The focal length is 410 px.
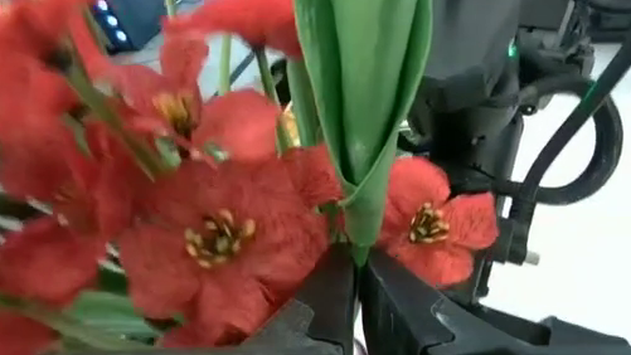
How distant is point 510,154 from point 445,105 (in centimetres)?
5.9

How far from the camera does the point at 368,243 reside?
0.095m

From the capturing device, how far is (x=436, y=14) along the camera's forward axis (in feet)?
0.514

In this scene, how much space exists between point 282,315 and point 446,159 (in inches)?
6.25

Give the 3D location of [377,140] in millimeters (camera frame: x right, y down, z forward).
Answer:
(13, -8, 84)

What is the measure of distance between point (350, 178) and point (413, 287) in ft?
0.086

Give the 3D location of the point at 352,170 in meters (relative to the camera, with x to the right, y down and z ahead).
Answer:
(0.008, -0.001, 0.087)

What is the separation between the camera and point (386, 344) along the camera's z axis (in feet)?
0.249

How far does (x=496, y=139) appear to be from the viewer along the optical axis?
0.668ft

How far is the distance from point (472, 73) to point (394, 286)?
112 mm

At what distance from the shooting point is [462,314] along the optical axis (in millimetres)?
67

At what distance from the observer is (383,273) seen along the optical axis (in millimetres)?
86

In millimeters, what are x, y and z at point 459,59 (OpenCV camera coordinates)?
(55, -45, 159)

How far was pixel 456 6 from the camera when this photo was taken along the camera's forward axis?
0.509 ft

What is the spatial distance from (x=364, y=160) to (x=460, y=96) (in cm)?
10.4

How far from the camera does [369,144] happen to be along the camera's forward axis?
0.276 feet

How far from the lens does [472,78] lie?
163mm
